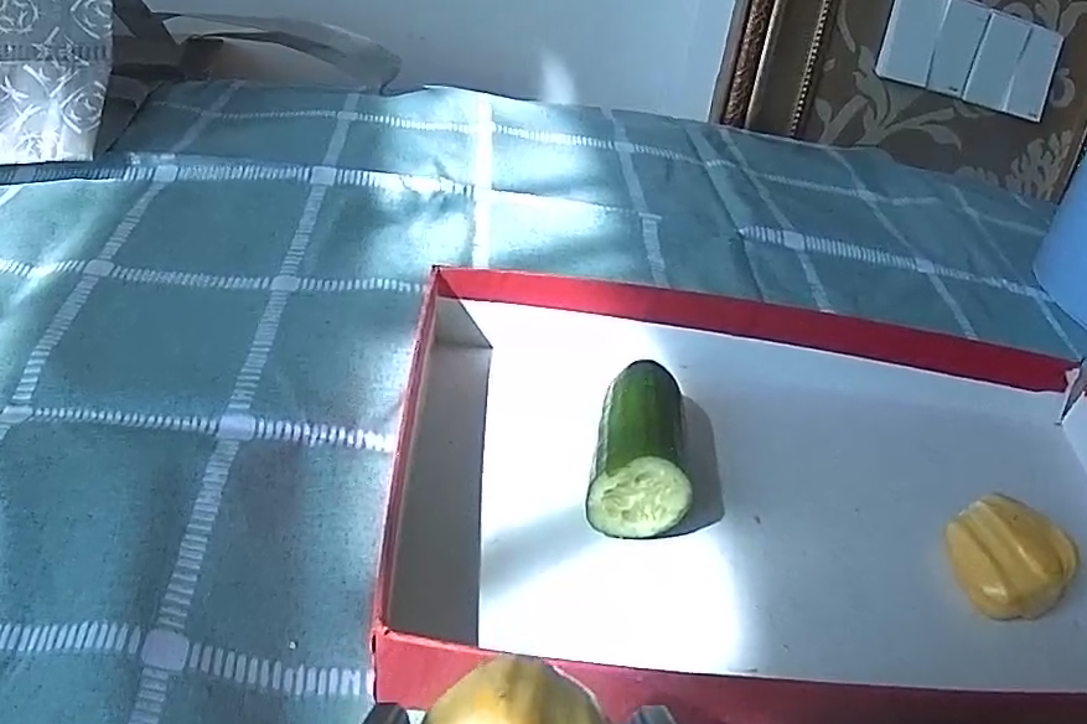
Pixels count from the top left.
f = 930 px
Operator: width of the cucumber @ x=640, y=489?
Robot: It's about 2.7cm across.
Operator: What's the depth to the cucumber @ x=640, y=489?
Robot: That's 29.4cm.
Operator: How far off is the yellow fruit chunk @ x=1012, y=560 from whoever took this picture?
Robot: Roughly 30.0cm from the viewpoint.
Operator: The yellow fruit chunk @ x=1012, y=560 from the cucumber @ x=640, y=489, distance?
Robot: Close to 14.1cm.
